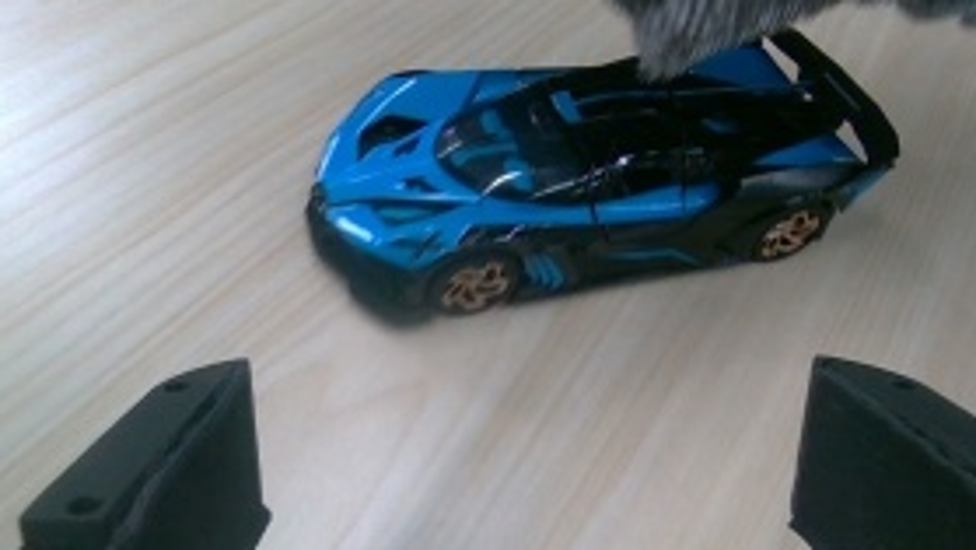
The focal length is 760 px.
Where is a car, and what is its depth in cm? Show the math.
Pixel: (519, 180)
Opposite edges: (305, 207), (896, 141)
Apparent size = sqrt((896 - 305)^2 + (207 - 141)^2) = 595 px
Physical size: about 15.4 cm
Depth = focal length * physical size / apparent size = 760 * 15.4 / 595 = 19.7 cm
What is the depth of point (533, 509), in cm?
16.0
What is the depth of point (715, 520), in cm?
16.3
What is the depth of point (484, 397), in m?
0.175
